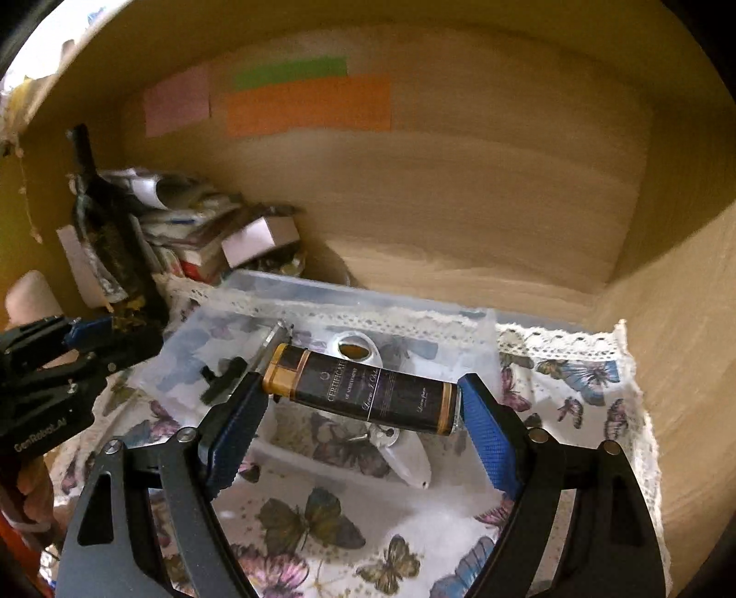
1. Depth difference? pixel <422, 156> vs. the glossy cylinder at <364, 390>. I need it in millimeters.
163 millimeters
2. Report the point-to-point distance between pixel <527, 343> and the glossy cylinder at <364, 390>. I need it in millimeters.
254 millimeters
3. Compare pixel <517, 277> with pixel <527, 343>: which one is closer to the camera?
Pixel <527, 343>
